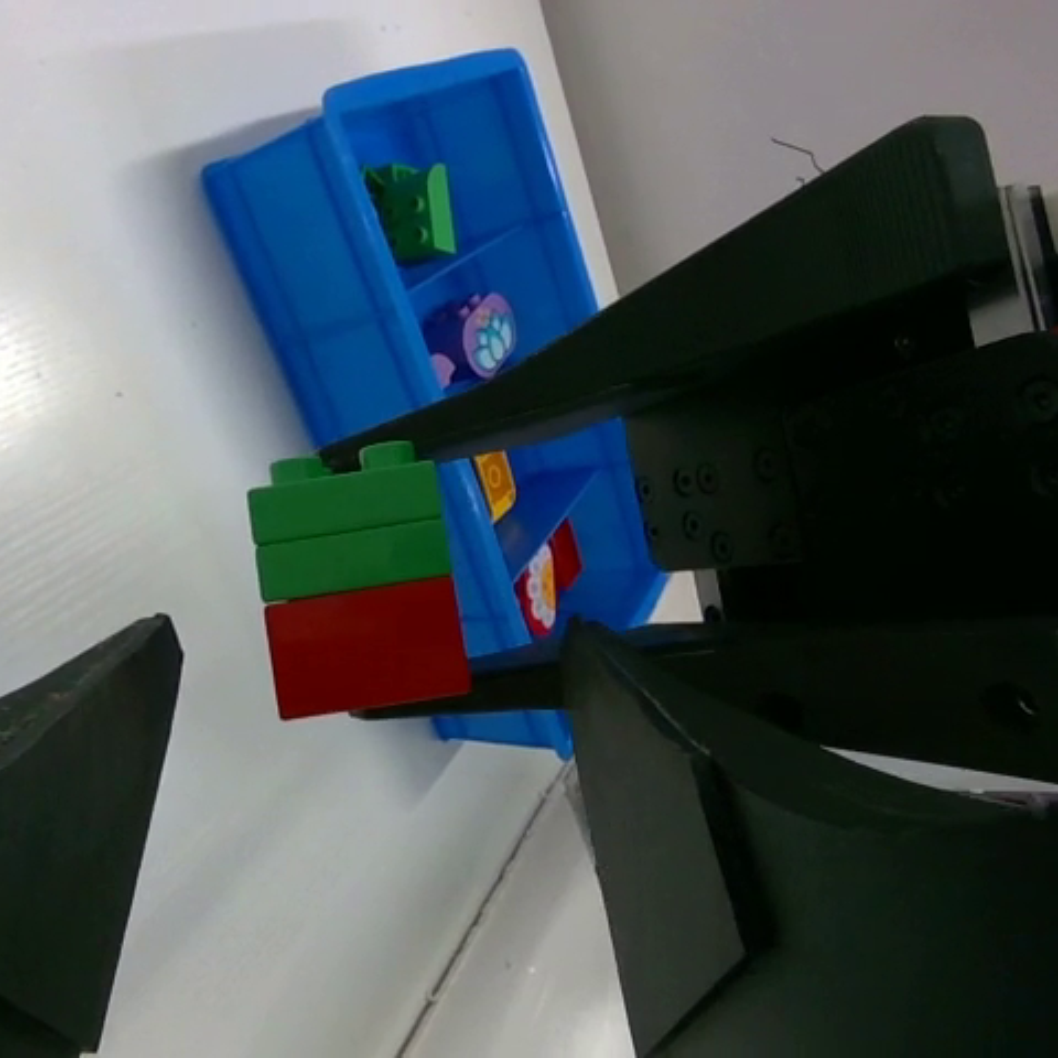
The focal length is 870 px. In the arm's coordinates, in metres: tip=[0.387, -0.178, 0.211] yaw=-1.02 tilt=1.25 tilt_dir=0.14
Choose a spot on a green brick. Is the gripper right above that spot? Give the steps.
Green brick: at (311, 567)
Spot straight below the gripper: (366, 637)
Error right in the picture ≈ -0.013 m
Error up in the picture ≈ 0.011 m
Picture right, in the arm's axes = (cos(yaw), sin(yaw)) = (cos(-1.02), sin(-1.02)) = (0.523, -0.852)
Picture up, in the arm's axes = (-sin(yaw), cos(yaw)) = (0.852, 0.523)
Move = error right × picture right + error up × picture up = -0.013 × (0.523, -0.852) + 0.011 × (0.852, 0.523) = (0.003, 0.017) m
Target = tip + move = (0.387, -0.178) + (0.003, 0.017) = (0.390, -0.161) m
Length of the move = √(0.003² + 0.017²) = 0.017 m
Lined up (within 0.02 m)? 0.017 < 0.02, so yes
